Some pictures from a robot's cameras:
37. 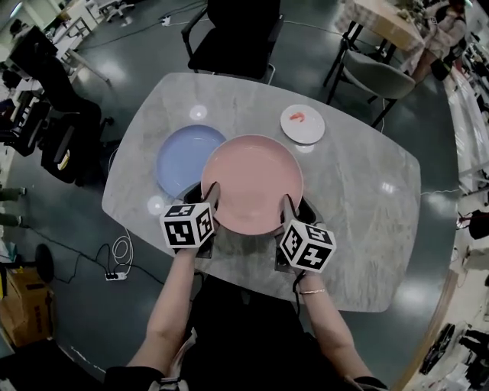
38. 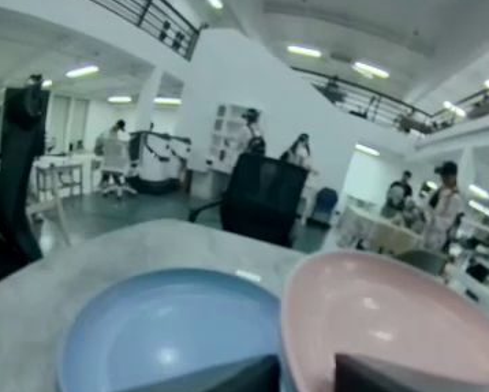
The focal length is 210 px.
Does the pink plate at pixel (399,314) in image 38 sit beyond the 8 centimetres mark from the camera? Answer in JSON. {"result": true}
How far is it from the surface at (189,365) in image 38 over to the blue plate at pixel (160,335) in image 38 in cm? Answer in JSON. {"result_cm": 5.1}
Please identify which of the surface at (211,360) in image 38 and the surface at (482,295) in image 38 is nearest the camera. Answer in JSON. {"result": "surface at (211,360) in image 38"}
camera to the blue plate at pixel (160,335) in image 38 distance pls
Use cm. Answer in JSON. {"result_cm": 20.2}
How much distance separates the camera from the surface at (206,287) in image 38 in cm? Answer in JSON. {"result_cm": 27.2}
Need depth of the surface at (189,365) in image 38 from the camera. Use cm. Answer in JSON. {"result_cm": 17.1}
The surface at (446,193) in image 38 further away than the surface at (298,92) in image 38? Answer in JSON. {"result": false}
